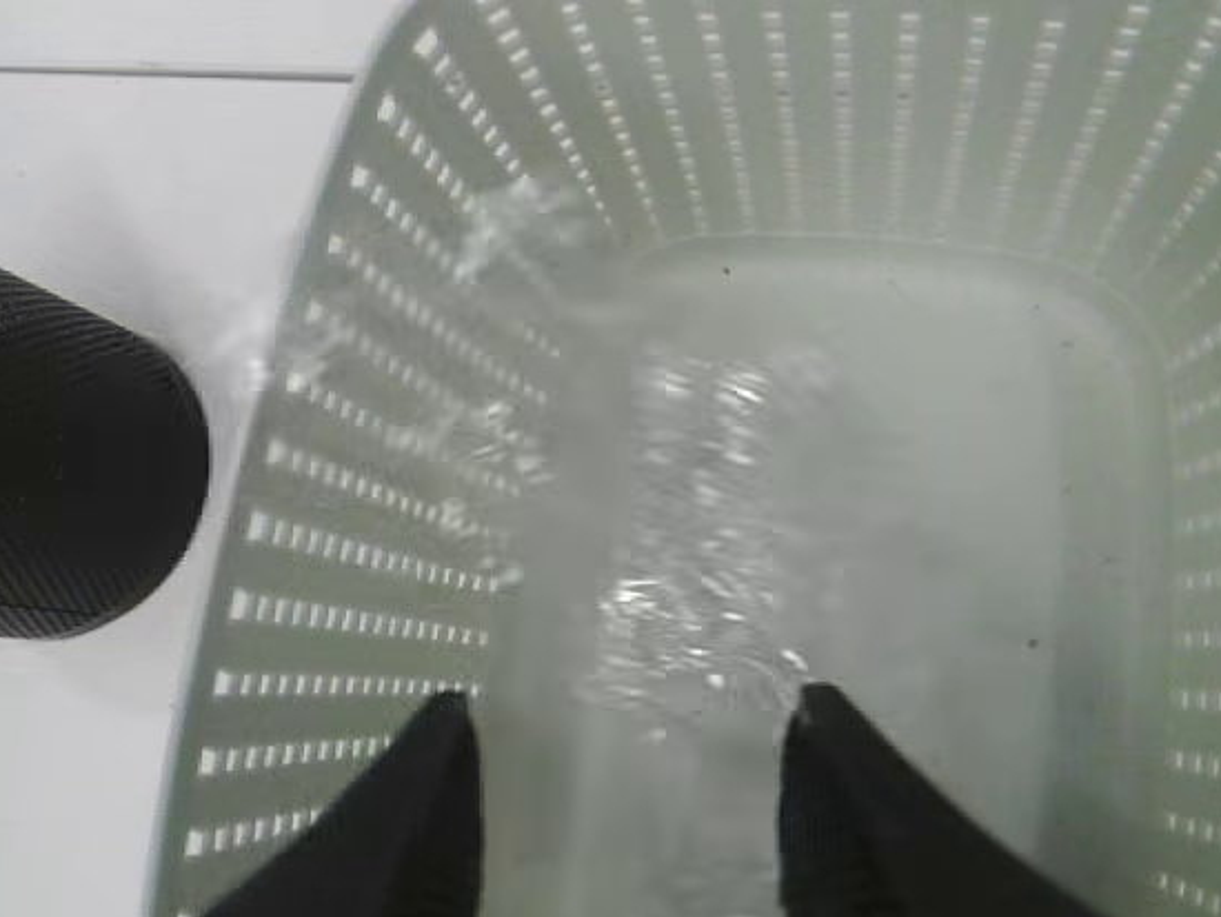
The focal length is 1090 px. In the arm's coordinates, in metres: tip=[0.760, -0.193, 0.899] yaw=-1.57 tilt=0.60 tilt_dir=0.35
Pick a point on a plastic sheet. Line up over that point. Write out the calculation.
Plastic sheet: at (684, 576)
Where the gripper would land: (733, 680)
Offset right in the picture ≈ -0.010 m
Offset up in the picture ≈ 0.022 m
Picture right, in the arm's axes = (cos(yaw), sin(yaw)) = (cos(-1.57), sin(-1.57)) = (0.001, -1.000)
Picture up, in the arm's axes = (-sin(yaw), cos(yaw)) = (1.000, 0.001)
Move = offset right × picture right + offset up × picture up = -0.010 × (0.001, -1.000) + 0.022 × (1.000, 0.001) = (0.022, 0.010) m
New position = tip + move = (0.760, -0.193) + (0.022, 0.010) = (0.782, -0.183) m
Distance to move = √(0.022² + 0.010²) = 0.024 m
Lined up before the move (within 0.02 m)? 0.024 ≥ 0.02, so no
